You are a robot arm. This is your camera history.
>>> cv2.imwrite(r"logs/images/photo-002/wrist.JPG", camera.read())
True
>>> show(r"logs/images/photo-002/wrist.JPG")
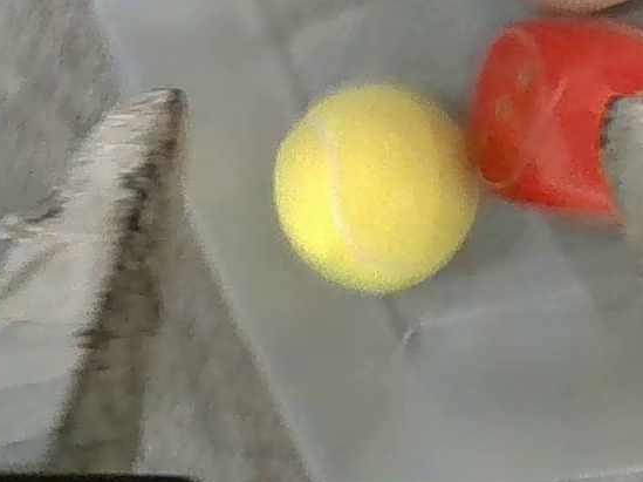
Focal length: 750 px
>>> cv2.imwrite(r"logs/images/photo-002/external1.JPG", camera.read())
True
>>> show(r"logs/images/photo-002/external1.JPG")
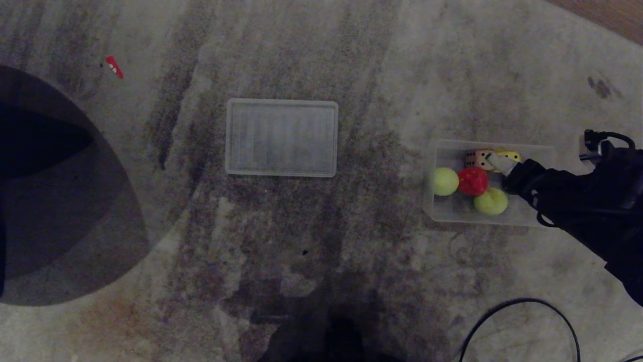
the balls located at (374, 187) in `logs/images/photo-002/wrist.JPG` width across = 65 millimetres
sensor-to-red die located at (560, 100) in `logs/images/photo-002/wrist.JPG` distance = 209 millimetres
